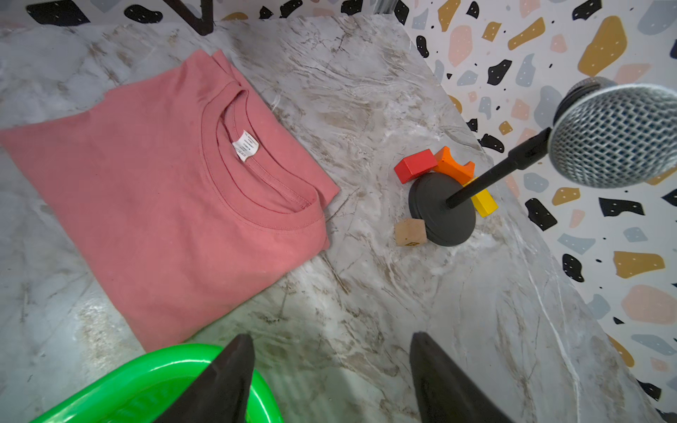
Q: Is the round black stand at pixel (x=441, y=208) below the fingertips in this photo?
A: no
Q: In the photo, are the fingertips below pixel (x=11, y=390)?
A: no
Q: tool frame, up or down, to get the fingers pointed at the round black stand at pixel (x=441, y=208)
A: down
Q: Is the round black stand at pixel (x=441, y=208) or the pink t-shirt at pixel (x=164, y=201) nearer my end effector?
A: pink t-shirt
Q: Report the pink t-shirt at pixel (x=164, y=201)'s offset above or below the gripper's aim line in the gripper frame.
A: 22 mm down
